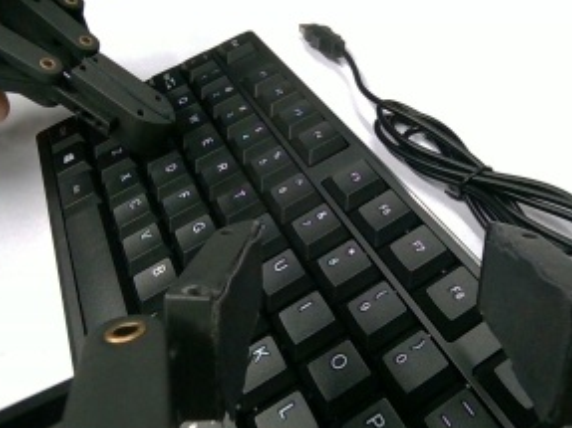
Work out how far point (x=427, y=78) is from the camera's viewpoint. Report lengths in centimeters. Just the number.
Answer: 21.9
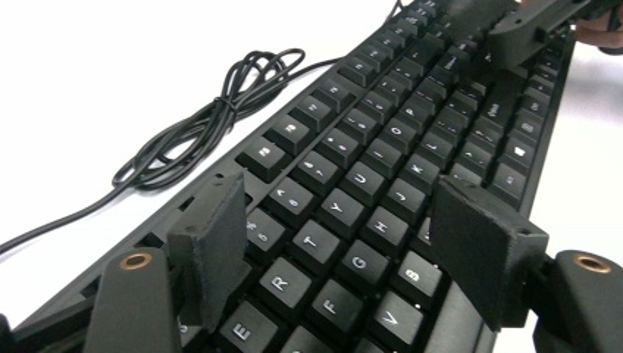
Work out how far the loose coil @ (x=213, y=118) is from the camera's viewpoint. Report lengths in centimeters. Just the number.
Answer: 15.9
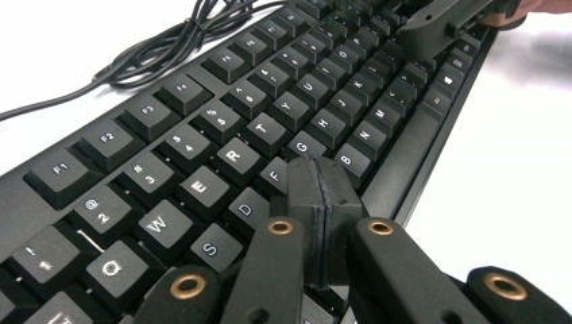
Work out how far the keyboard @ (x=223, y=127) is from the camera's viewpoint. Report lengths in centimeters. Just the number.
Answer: 12.6
